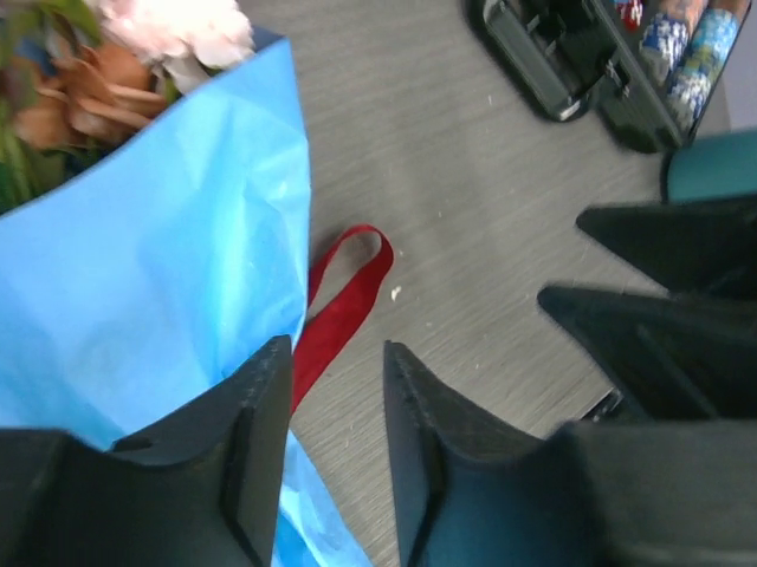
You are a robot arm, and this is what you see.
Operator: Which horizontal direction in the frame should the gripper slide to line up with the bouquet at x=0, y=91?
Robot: left
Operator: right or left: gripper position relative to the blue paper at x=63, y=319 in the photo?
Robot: right
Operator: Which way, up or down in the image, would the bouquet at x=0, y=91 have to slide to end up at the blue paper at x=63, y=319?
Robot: down
